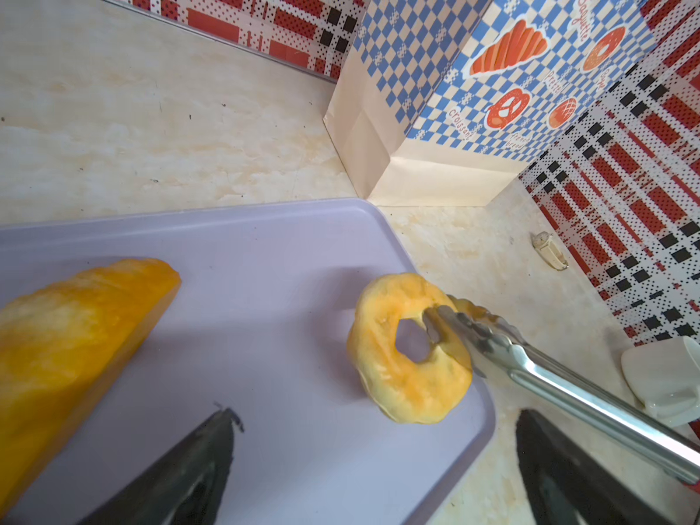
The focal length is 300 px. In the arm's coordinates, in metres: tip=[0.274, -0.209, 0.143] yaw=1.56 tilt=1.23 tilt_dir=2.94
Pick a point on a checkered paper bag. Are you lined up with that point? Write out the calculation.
Checkered paper bag: pixel (470, 79)
Spot straight below the gripper: (273, 482)
Offset right in the image: about 0.079 m
Offset up in the image: about 0.268 m
Image right, in the arm's axes = (cos(yaw), sin(yaw)) = (cos(1.56), sin(1.56)) = (0.011, 1.000)
Image up, in the arm's axes = (-sin(yaw), cos(yaw)) = (-1.000, 0.011)
Move = offset right * image right + offset up * image up = 0.079 * (0.011, 1.000) + 0.268 * (-1.000, 0.011) = (-0.267, 0.082) m
Target = tip + move = (0.274, -0.209) + (-0.267, 0.082) = (0.007, -0.127) m
Length of the move = sqrt((-0.267)^2 + 0.082^2) = 0.279 m
Lined up (within 0.02 m)? 0.279 >= 0.02, so no
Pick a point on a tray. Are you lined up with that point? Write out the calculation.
Tray: pixel (245, 347)
Spot straight below the gripper: (273, 482)
Offset right in the image: about -0.036 m
Offset up in the image: about 0.074 m
Image right, in the arm's axes = (cos(yaw), sin(yaw)) = (cos(1.56), sin(1.56)) = (0.011, 1.000)
Image up, in the arm's axes = (-sin(yaw), cos(yaw)) = (-1.000, 0.011)
Move = offset right * image right + offset up * image up = -0.036 * (0.011, 1.000) + 0.074 * (-1.000, 0.011) = (-0.074, -0.035) m
Target = tip + move = (0.274, -0.209) + (-0.074, -0.035) = (0.200, -0.244) m
Length of the move = sqrt((-0.074)^2 + (-0.035)^2) = 0.082 m
Lined up (within 0.02 m)? 0.082 >= 0.02, so no
